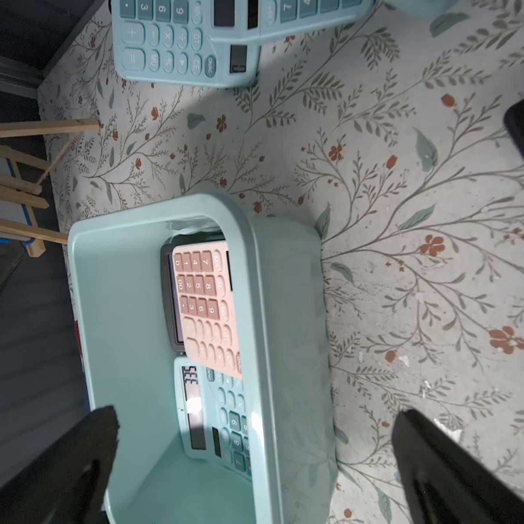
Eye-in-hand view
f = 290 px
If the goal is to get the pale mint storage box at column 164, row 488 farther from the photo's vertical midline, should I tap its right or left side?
right
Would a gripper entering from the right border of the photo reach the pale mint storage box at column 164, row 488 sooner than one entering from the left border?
no
